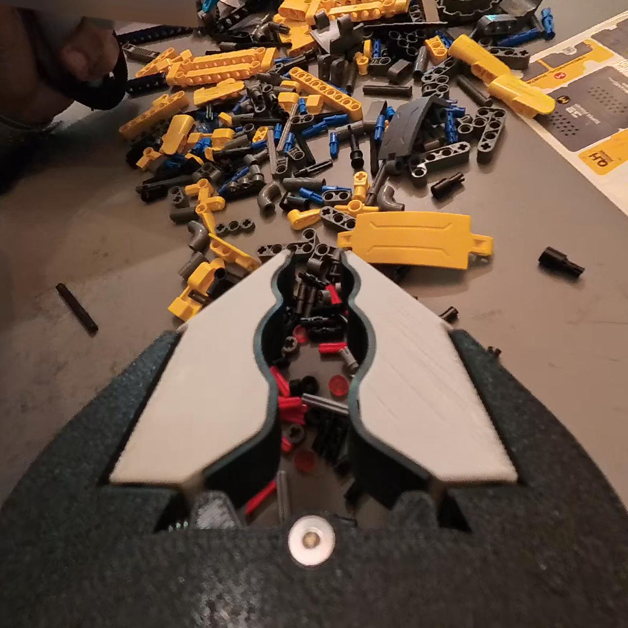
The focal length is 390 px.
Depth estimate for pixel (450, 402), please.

approx. 7.7 cm

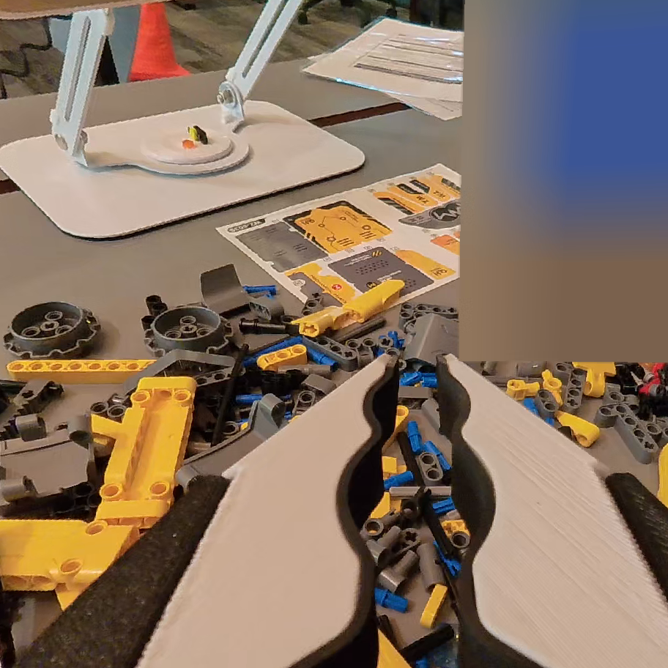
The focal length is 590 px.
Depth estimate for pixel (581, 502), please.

approx. 8.2 cm

